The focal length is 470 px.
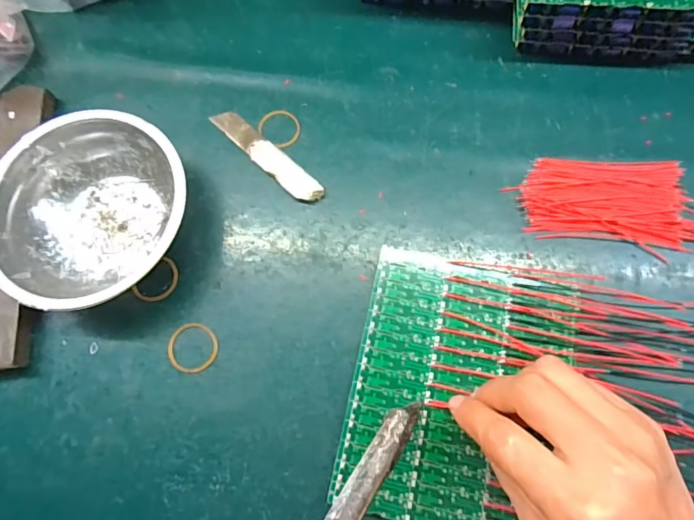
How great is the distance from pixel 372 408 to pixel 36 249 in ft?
0.79

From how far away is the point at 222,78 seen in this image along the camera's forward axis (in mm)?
352

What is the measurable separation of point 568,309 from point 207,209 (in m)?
0.25

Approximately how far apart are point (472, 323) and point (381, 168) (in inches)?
4.82

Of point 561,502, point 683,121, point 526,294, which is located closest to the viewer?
point 561,502

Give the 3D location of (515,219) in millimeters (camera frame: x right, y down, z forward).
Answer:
(116, -28, 318)

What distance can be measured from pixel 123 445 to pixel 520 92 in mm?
358

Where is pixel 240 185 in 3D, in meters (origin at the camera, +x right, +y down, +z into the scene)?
(-0.075, -0.054, 0.333)

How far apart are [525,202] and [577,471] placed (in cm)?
17.1

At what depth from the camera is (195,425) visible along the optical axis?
0.979ft

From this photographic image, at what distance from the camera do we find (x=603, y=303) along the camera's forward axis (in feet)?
0.93

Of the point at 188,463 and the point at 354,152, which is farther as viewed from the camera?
the point at 354,152

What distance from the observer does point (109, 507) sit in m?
0.29

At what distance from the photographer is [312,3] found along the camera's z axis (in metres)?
0.37

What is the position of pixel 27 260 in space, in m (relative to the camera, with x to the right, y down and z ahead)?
(-0.204, -0.001, 0.308)

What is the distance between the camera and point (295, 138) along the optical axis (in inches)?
13.39

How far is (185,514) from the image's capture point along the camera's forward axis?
286mm

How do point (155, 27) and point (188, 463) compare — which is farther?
point (155, 27)

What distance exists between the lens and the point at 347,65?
35.2cm

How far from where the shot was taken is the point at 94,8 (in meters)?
0.38

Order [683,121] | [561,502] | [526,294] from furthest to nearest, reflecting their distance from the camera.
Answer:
[683,121] > [526,294] > [561,502]

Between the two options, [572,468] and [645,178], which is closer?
[572,468]

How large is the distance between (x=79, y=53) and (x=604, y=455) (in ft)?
1.47
